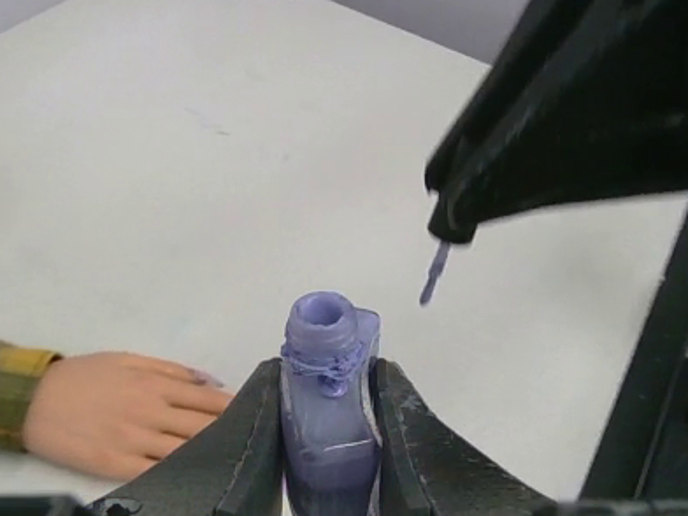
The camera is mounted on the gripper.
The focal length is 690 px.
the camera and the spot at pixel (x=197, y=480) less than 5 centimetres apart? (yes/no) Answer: No.
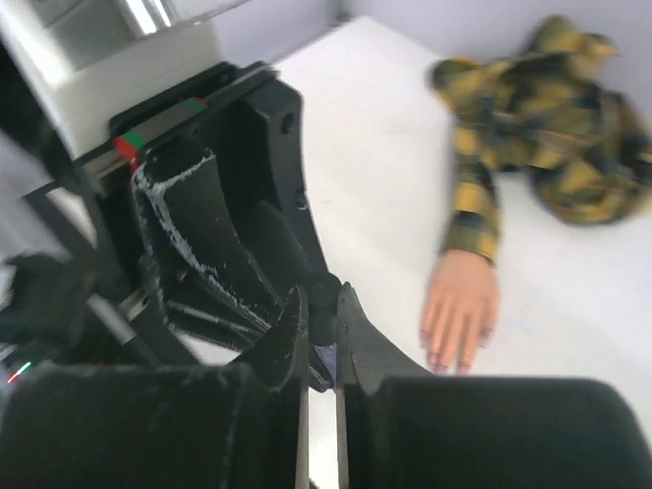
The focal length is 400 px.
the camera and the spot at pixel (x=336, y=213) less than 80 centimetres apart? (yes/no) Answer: Yes.
